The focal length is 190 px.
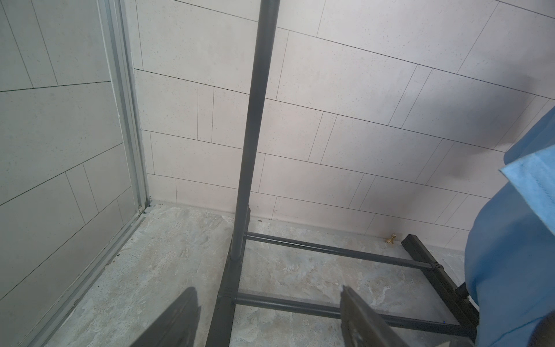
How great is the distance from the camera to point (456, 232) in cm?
63.8

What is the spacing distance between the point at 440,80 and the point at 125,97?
2.261ft

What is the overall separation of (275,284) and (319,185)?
0.283m

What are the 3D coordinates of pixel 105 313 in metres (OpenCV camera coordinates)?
(-0.277, 0.206, 0.324)

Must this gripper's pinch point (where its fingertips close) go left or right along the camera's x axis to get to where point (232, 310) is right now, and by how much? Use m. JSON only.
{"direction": "left", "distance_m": 0.065}

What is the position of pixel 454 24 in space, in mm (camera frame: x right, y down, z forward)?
(373, -299, 392)

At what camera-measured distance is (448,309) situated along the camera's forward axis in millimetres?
461

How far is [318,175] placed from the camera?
56.1 cm

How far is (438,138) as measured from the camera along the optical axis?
50.0 cm

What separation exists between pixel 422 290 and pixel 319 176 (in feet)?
1.217

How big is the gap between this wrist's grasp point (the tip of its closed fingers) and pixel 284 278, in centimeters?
38.4

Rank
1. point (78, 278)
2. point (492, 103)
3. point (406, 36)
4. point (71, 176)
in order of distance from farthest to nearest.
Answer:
point (492, 103) > point (406, 36) > point (78, 278) > point (71, 176)

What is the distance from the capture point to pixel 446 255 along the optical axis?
618mm

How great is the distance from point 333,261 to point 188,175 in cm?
46.0

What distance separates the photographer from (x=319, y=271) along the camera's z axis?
1.560ft

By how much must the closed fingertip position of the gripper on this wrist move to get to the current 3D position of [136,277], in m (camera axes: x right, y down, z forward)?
(-0.262, 0.124, 0.285)

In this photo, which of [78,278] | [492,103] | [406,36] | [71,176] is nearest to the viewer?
[71,176]

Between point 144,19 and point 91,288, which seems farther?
point 144,19

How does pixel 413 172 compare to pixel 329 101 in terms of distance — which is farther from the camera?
pixel 413 172

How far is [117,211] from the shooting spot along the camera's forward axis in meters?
0.442

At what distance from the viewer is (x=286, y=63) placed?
0.435 metres

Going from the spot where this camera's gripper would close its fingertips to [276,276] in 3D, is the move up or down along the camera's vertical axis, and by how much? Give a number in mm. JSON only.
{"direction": "down", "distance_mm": 152}

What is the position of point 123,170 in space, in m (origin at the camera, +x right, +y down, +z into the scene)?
(-0.330, -0.026, 0.437)

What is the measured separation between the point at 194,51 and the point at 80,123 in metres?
0.253

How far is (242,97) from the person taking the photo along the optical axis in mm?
461

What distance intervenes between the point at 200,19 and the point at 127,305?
529 mm

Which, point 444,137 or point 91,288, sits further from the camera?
point 444,137
